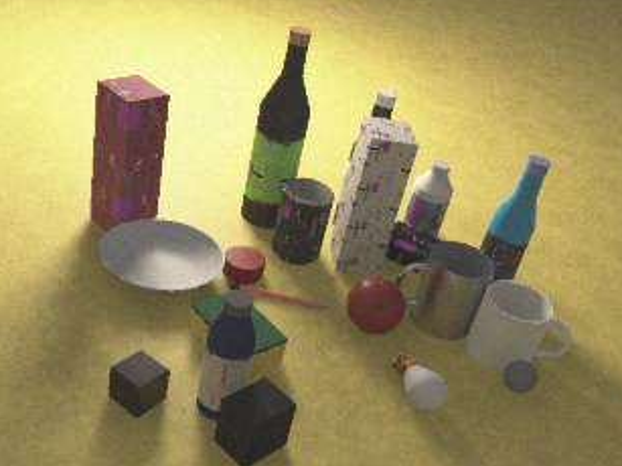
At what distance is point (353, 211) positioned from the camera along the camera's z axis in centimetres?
109.1

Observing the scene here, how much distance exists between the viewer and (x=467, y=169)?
1.542 metres

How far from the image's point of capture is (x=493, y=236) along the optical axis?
1.093m

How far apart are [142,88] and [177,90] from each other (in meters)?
0.562

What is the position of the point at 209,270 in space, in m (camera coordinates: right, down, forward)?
(-0.139, 0.051, 1.054)

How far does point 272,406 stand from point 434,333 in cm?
33.7

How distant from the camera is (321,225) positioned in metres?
1.108

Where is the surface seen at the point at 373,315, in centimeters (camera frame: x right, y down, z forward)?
(8.0, 10.5, 99.2)

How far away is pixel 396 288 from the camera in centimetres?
101.4

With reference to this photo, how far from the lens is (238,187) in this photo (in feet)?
4.251

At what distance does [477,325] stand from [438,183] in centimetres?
27.3

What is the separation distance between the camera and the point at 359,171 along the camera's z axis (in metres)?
1.072

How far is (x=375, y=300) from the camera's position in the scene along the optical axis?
39.07 inches

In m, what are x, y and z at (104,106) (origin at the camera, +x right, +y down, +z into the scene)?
(-0.273, -0.167, 1.024)

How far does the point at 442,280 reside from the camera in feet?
3.340

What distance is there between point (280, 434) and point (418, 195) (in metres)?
0.535
